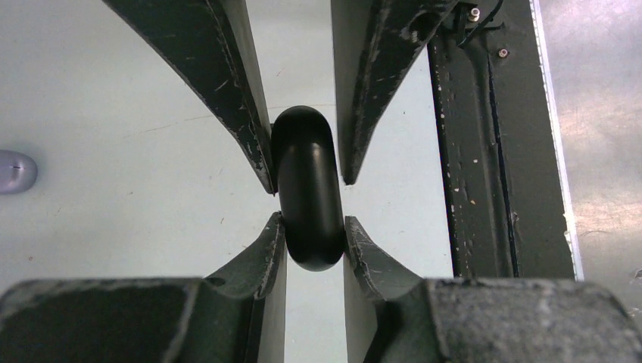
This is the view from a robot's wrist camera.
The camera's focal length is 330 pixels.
distance from camera to the spot at column 331, row 164	13 centimeters
the spot at column 139, row 165 vs the spot at column 308, row 188 nearer	the spot at column 308, row 188
closest between the spot at column 10, row 180 and the spot at column 381, row 260	the spot at column 381, row 260
distance camera to the spot at column 613, row 32	37 centimeters
